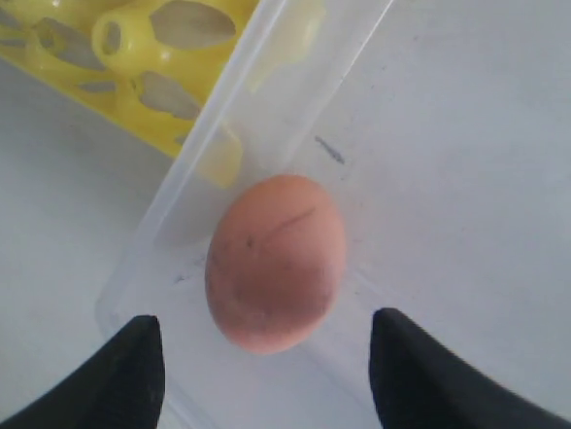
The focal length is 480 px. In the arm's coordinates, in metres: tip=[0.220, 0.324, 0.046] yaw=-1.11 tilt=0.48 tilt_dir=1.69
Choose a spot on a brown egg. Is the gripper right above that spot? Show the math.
Brown egg: at (276, 262)
Going straight down, the gripper lands at: (297, 316)
Gap right in the picture ~ -0.008 m
Gap up in the picture ~ 0.016 m
Picture right, in the arm's axes = (cos(yaw), sin(yaw)) = (cos(-1.11), sin(-1.11)) = (0.445, -0.896)
Picture up, in the arm's axes = (-sin(yaw), cos(yaw)) = (0.896, 0.445)
Move = gap right * picture right + gap up * picture up = -0.008 * (0.445, -0.896) + 0.016 * (0.896, 0.445) = (0.011, 0.014) m
Target = tip + move = (0.220, 0.324) + (0.011, 0.014) = (0.231, 0.338) m
Distance to move = sqrt(0.011**2 + 0.014**2) = 0.018 m
Lined up (within 0.02 m)? 0.018 < 0.02, so yes
